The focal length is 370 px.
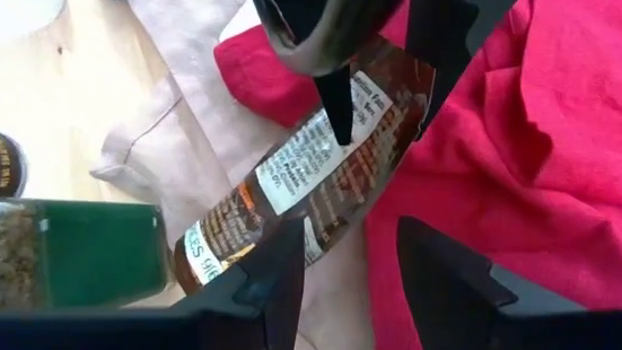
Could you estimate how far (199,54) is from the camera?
18.6 cm

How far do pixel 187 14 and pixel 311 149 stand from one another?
0.379 feet

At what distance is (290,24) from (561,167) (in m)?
0.10

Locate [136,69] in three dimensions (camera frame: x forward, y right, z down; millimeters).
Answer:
(199, -94, -57)

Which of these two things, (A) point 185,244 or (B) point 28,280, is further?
(A) point 185,244

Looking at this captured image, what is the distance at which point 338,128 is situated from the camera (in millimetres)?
114

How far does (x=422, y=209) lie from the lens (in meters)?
0.14

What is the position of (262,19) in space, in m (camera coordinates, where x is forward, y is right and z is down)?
(0.084, -0.011, -0.036)

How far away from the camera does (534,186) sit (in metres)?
0.12

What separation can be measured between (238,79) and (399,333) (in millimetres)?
125

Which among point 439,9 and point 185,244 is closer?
point 439,9

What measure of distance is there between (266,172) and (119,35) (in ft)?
0.44

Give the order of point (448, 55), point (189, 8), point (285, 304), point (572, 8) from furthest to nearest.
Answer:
point (189, 8)
point (572, 8)
point (448, 55)
point (285, 304)

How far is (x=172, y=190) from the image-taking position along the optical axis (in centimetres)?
18.4

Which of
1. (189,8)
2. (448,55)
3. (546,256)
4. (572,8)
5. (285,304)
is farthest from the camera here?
(189,8)

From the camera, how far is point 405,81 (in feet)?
0.37

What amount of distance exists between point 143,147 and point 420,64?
146 mm

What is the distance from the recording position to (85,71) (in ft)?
0.67

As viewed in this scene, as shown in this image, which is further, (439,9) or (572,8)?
(572,8)

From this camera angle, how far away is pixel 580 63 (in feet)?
0.44

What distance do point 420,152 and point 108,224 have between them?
127mm

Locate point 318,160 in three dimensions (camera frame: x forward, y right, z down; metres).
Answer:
(0.128, 0.003, -0.005)

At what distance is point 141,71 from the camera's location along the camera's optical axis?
0.650ft
